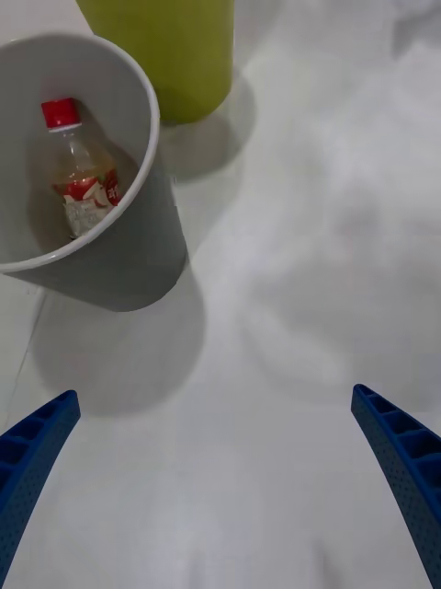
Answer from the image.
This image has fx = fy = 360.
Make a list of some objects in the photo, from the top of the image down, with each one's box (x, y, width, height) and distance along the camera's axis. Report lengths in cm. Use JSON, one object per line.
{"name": "plastic bottle", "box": [77, 0, 156, 122], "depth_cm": 40.5}
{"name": "gray bin", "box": [0, 33, 187, 278], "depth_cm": 30.8}
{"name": "plastic bottle", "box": [41, 98, 79, 139], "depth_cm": 34.5}

